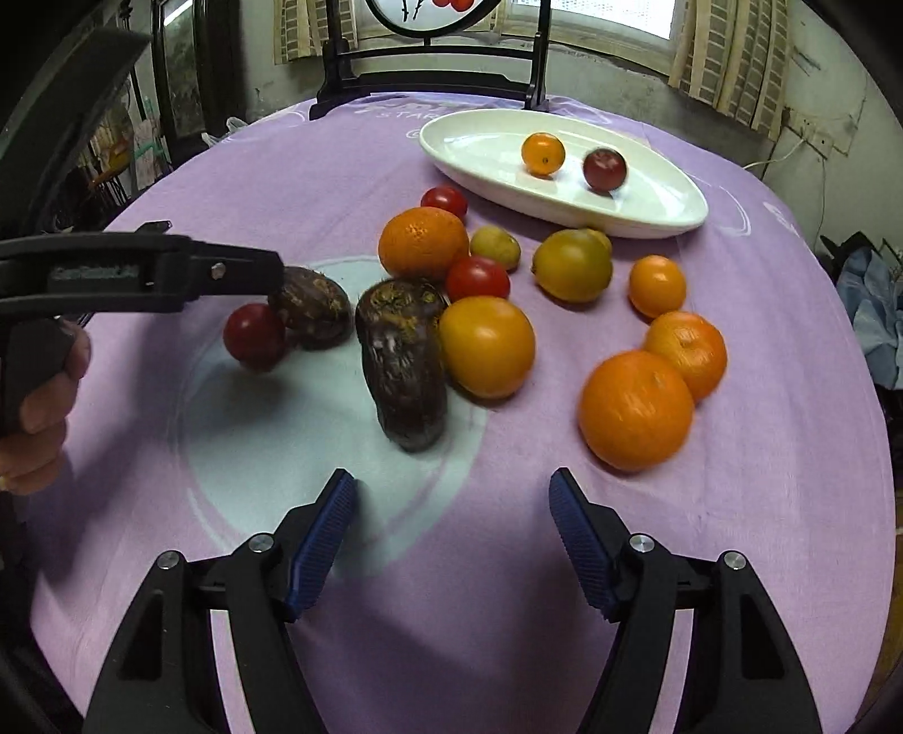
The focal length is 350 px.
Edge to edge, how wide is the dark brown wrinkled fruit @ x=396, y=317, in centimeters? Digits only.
2.5

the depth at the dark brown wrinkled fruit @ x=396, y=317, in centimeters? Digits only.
11.0

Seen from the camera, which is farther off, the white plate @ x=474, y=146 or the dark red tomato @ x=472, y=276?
white plate

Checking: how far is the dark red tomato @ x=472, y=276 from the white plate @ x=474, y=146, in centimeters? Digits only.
21.9

